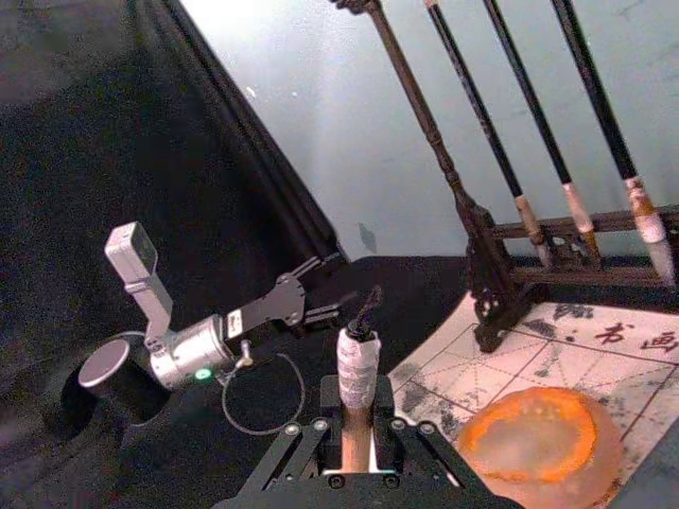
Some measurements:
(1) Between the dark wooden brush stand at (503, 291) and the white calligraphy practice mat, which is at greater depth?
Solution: dark wooden brush stand
